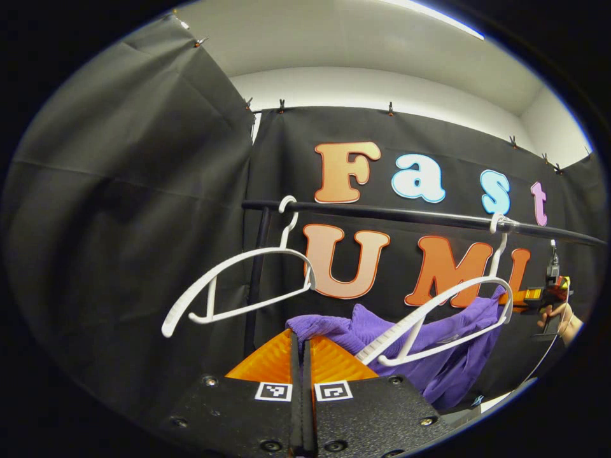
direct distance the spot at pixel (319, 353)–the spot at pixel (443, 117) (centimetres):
119.5
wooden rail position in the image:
no wooden rail visible
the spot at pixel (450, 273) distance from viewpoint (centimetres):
59.4
